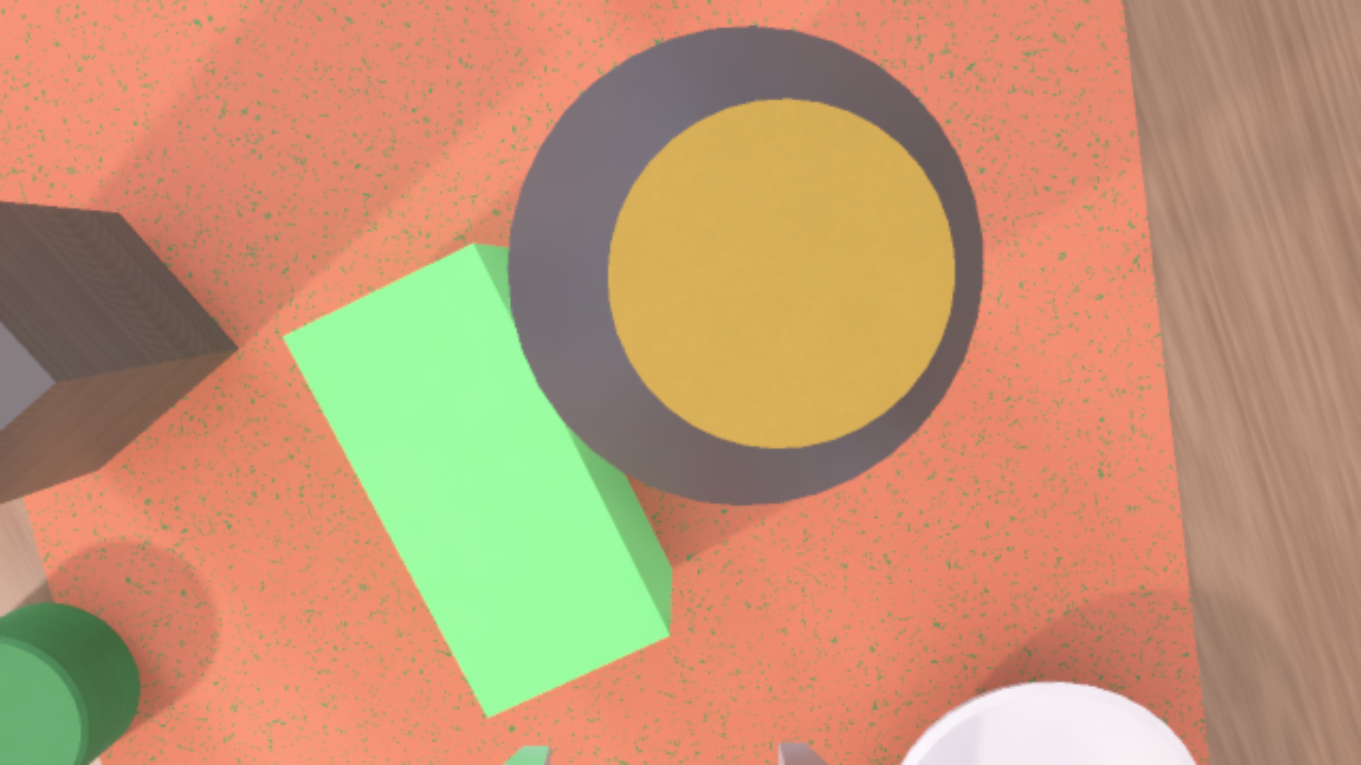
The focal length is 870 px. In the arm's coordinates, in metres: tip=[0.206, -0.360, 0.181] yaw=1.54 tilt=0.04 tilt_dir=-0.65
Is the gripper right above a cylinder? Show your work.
Cylinder: pixel (62, 685)
Spot straight below the gripper: (671, 579)
Gap right in the picture ≈ -0.144 m
Gap up in the picture ≈ -0.017 m
Picture right, in the arm's axes = (cos(yaw), sin(yaw)) = (cos(1.54), sin(1.54)) = (0.031, 1.000)
Picture up, in the arm's axes = (-sin(yaw), cos(yaw)) = (-1.000, 0.031)
Move = gap right × picture right + gap up × picture up = -0.144 × (0.031, 1.000) + (-0.017) × (-1.000, 0.031) = (0.013, -0.145) m
New position = tip + move = (0.206, -0.360) + (0.013, -0.145) = (0.219, -0.505) m
Length of the move = √(0.013² + (-0.145)²) = 0.146 m
Lined up (within 0.02 m)? 0.146 ≥ 0.02, so no
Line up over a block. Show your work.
Block: pixel (485, 481)
Spot straight below the gripper: (671, 579)
Gap right in the picture ≈ -0.038 m
Gap up in the picture ≈ 0.036 m
Picture right, in the arm's axes = (cos(yaw), sin(yaw)) = (cos(1.54), sin(1.54)) = (0.031, 1.000)
Picture up, in the arm's axes = (-sin(yaw), cos(yaw)) = (-1.000, 0.031)
Move = gap right × picture right + gap up × picture up = -0.038 × (0.031, 1.000) + 0.036 × (-1.000, 0.031) = (-0.037, -0.037) m
New position = tip + move = (0.206, -0.360) + (-0.037, -0.037) = (0.169, -0.397) m
Length of the move = √((-0.037)² + (-0.037)²) = 0.052 m
Lined up already (within 0.02 m)? 0.052 ≥ 0.02, so no
